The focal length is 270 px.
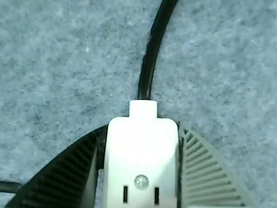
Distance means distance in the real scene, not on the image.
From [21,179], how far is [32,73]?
2.43 inches

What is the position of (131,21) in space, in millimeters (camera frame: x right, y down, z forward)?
(-3, -30, 98)

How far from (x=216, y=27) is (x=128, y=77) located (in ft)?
0.125

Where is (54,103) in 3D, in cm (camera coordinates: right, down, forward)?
(-3.6, 0.0, 11.4)

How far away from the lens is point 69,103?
0.377 feet

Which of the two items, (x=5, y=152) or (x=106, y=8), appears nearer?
(x=106, y=8)

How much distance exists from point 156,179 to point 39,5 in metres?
0.077

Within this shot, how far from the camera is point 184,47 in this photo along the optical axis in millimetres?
104

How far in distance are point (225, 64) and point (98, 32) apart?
0.051m

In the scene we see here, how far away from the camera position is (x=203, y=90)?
0.114 m

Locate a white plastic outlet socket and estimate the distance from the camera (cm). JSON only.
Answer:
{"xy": [141, 180], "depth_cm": 10.4}

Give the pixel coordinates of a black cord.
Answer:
(156, 36)

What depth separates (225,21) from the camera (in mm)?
99

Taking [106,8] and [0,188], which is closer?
[106,8]

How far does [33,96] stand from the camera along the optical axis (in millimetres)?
112

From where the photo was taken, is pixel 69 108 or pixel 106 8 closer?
pixel 106 8

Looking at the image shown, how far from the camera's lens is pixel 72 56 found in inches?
4.09

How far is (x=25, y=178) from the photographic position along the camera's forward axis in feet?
0.450

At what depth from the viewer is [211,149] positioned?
0.349ft
